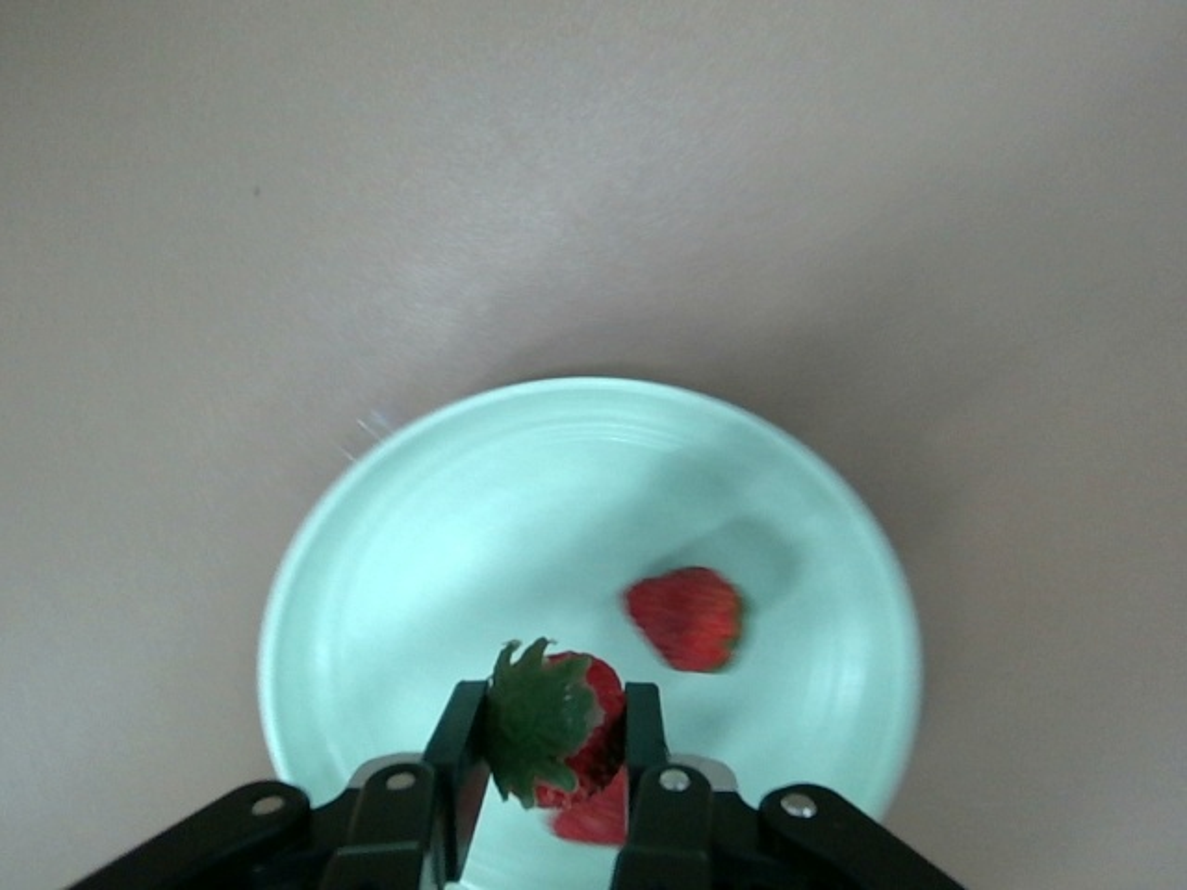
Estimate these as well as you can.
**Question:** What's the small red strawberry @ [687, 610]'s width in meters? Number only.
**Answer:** 0.029

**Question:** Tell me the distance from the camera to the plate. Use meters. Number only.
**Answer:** 0.223

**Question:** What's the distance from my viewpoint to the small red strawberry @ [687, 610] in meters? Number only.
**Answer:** 0.210

